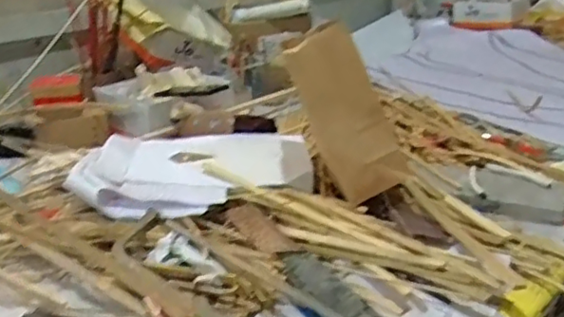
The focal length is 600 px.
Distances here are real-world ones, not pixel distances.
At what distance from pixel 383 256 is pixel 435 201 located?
20.0 centimetres

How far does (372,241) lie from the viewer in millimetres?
805

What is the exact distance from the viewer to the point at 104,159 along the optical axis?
99.8 cm

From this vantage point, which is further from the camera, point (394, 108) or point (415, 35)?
point (415, 35)

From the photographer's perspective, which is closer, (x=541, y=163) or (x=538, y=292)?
(x=538, y=292)

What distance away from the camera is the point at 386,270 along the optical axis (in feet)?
2.455

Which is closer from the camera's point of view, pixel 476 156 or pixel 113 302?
pixel 113 302

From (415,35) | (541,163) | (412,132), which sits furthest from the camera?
(415,35)

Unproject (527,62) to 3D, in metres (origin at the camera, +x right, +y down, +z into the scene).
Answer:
(0.826, -0.324, 2.013)

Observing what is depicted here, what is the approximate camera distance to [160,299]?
0.676m

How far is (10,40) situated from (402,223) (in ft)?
3.700

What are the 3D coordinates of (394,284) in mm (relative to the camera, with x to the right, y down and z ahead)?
(137, 154, 731)

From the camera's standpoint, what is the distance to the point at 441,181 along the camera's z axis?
100.2 cm

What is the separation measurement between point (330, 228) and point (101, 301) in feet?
1.058

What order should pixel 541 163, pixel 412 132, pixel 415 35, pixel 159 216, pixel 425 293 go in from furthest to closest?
pixel 415 35 → pixel 412 132 → pixel 541 163 → pixel 159 216 → pixel 425 293

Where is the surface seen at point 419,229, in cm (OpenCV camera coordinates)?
(19.1, 9.9, 83.4)

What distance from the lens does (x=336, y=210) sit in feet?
2.895

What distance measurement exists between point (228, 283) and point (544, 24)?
221.8 centimetres

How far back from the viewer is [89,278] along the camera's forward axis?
76.8 centimetres

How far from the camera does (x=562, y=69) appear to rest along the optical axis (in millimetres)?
1935

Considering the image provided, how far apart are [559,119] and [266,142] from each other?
81.2cm

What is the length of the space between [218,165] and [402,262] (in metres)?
0.369

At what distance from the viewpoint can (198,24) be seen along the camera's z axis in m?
1.640
